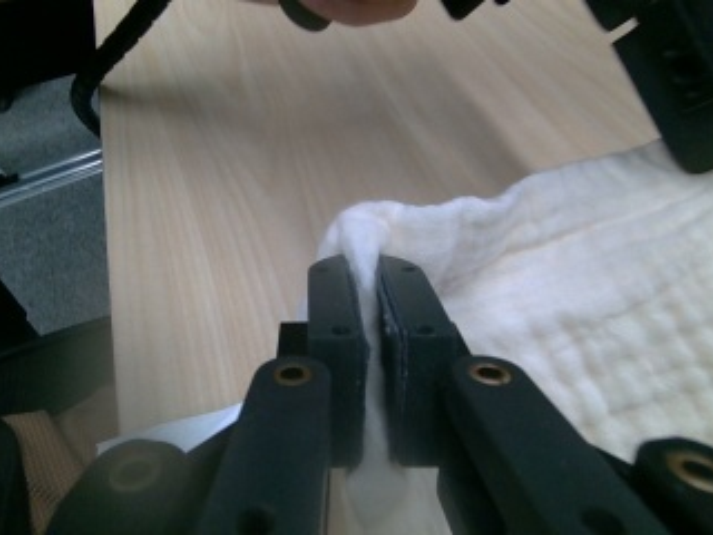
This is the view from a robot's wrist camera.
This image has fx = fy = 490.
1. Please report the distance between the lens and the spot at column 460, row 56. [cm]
Its depth is about 24.3 centimeters.
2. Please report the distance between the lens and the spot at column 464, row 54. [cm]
Its depth is about 24.4 centimeters.
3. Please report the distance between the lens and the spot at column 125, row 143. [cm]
Its depth is about 22.9 centimeters.
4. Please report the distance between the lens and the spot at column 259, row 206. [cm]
Its depth is about 20.0 centimeters.
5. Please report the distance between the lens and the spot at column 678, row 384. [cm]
Its depth is about 12.3 centimeters.
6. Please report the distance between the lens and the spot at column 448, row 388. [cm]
Its depth is about 7.1 centimeters.
